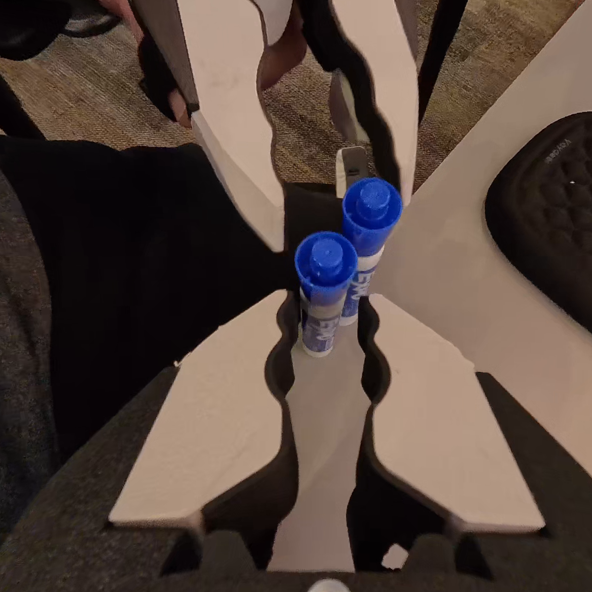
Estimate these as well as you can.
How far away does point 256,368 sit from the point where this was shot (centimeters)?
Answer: Around 9.1 centimeters.
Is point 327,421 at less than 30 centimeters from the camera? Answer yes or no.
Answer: Yes
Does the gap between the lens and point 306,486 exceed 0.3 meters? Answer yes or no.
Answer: No
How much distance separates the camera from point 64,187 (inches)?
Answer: It's 11.9 inches away.
